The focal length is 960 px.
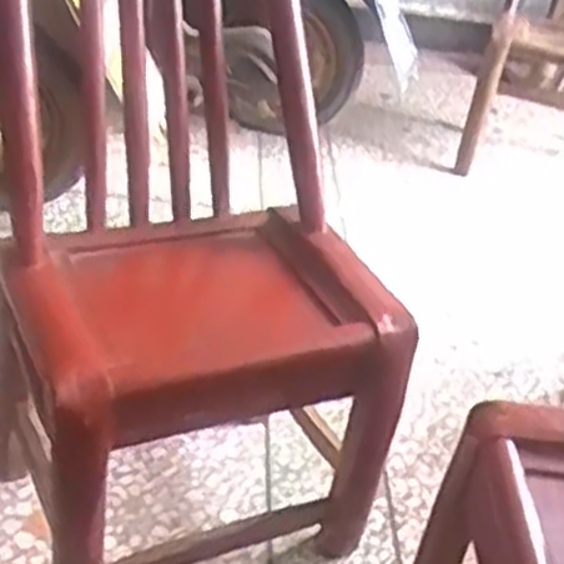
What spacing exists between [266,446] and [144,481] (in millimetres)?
169

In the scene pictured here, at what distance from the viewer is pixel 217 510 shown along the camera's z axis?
1156 mm

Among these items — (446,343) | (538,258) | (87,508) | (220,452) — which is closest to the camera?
(87,508)

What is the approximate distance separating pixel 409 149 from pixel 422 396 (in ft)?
2.768

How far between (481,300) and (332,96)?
0.573 meters

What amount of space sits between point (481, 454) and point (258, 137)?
1265mm

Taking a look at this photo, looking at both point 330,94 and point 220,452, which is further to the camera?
point 330,94

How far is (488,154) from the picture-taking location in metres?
2.159

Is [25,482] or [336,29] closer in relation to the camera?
[25,482]

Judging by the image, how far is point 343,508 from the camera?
109.3 centimetres

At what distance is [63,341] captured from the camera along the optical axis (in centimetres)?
99.8

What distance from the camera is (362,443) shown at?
1026mm

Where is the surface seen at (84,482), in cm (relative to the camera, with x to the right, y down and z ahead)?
(-17.8, 18.0, 86.4)

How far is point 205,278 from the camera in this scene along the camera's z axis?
111.4 centimetres

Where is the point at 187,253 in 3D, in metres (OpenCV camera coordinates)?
(-0.107, -0.032, 1.087)

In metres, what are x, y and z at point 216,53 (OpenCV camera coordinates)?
(-0.074, -0.257, 1.066)

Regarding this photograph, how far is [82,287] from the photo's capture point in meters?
1.041

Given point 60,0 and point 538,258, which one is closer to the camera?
point 60,0

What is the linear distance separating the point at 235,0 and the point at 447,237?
0.607 m

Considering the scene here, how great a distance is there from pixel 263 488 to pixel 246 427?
108mm

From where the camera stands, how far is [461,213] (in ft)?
6.382

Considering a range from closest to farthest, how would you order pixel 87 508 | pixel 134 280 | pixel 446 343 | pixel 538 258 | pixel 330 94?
pixel 87 508 → pixel 134 280 → pixel 446 343 → pixel 538 258 → pixel 330 94

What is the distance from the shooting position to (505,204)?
6.504 ft
